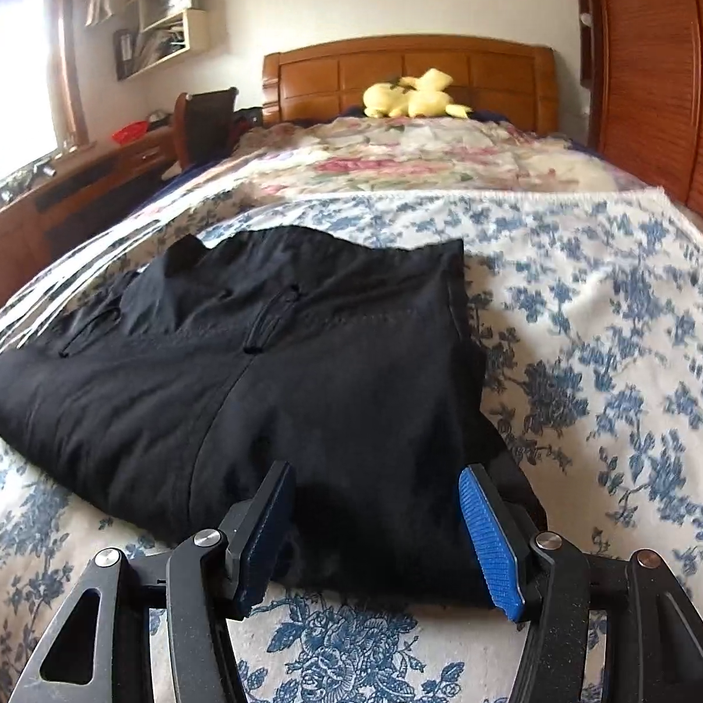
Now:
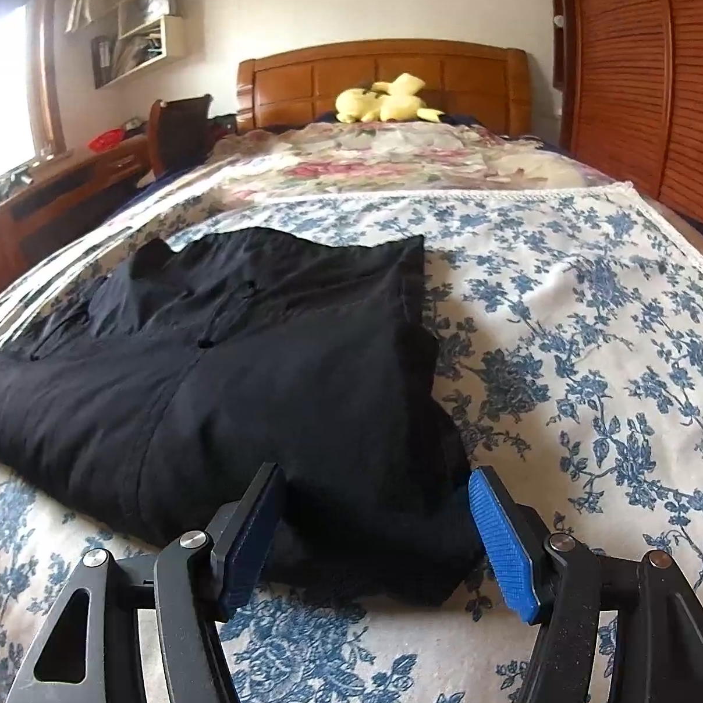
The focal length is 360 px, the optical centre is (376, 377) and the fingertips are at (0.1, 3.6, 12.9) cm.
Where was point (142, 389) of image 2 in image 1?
[186, 397]
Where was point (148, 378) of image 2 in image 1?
[192, 386]
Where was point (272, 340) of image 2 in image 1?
[319, 348]
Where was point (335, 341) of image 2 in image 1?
[382, 350]
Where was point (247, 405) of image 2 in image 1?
[302, 421]
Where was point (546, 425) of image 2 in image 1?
[586, 440]
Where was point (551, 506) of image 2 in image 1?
[589, 520]
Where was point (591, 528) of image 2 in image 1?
[625, 541]
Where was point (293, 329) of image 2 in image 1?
[340, 337]
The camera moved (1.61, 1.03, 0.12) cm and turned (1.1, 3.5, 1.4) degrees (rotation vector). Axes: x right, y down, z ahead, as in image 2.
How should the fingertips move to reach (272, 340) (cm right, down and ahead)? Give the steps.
In image 1: (319, 348)
Lens distortion: too large to triangulate
Depth ≈ 18.6 cm
Right of the camera ≈ -5.6 cm
Down from the camera ≈ -2.0 cm
From the fingertips = (right, down, depth) − fingertips = (-5.6, -2.0, 18.6) − (0.1, 3.6, 12.9) = (-5.7, -5.6, 5.7) cm
If I closed now, would that point be between the fingertips? no
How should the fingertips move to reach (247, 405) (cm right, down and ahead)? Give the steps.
In image 1: (302, 421)
Lens distortion: too large to triangulate
Depth ≈ 14.6 cm
Right of the camera ≈ -5.5 cm
Down from the camera ≈ 1.2 cm
From the fingertips = (right, down, depth) − fingertips = (-5.5, 1.2, 14.6) − (0.1, 3.6, 12.9) = (-5.6, -2.4, 1.7) cm
If I closed now, would that point be between the fingertips? no
